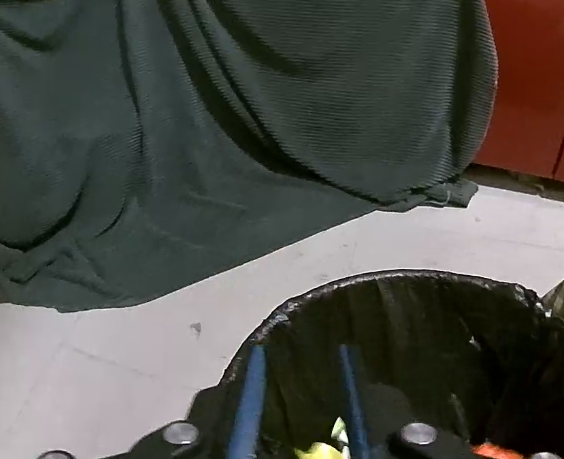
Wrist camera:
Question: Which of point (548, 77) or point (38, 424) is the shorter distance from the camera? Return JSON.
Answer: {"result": "point (38, 424)"}

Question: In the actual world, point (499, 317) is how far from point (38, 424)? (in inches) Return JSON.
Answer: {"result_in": 32.9}

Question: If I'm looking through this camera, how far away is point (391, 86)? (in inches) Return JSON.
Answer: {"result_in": 41.9}

